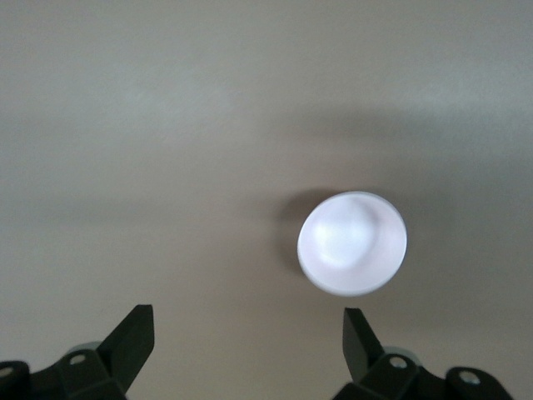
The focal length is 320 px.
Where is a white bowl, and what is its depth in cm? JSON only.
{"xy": [352, 239], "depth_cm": 39.6}
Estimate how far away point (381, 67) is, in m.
0.35
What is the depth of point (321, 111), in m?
0.36
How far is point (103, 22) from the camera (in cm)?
34.4
